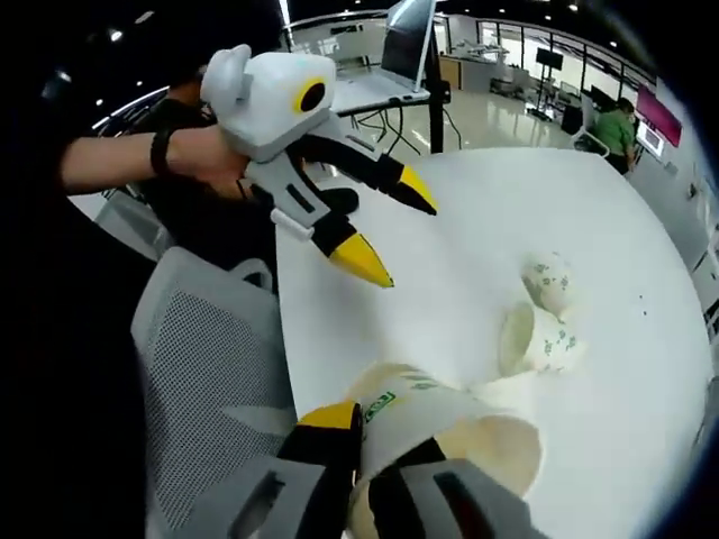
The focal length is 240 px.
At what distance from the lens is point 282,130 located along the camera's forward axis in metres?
0.116

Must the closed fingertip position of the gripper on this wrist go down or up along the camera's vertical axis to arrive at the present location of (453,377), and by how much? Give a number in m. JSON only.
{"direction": "down", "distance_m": 0.042}

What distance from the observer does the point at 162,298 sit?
184 mm

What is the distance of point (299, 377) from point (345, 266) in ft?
0.529

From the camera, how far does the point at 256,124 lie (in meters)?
0.104

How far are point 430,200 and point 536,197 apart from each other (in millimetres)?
340

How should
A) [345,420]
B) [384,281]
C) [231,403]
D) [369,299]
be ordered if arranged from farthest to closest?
[369,299] > [231,403] > [384,281] > [345,420]

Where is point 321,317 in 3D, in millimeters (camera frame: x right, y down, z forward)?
(-49, 36, 292)

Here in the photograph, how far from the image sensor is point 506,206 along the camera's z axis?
34.5 centimetres

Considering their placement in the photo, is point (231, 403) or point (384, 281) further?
point (231, 403)

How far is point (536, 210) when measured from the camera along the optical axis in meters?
0.332

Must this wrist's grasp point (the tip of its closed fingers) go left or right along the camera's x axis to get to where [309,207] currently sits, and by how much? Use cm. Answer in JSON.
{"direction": "left", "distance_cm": 4.7}

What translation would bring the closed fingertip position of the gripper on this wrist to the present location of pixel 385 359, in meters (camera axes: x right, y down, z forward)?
(0.017, 0.024, 0.126)

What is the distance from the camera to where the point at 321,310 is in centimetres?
29.7

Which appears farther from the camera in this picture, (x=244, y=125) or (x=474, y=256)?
(x=474, y=256)

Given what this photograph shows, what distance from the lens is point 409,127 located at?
2142 millimetres

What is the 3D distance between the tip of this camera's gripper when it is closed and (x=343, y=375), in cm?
13.4

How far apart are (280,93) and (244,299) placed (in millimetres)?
254

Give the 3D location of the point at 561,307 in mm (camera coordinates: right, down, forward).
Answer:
(225, 21, 195)

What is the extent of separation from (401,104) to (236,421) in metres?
0.518

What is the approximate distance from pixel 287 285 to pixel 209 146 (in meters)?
0.221

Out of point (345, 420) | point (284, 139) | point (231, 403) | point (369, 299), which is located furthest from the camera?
point (369, 299)

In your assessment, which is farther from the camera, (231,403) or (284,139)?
(231,403)

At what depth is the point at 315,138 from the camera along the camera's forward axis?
0.160 meters

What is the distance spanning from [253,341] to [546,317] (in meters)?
0.337

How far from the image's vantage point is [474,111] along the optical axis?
2.309 m

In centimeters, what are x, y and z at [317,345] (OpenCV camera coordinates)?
(-5.2, 6.8, 27.4)
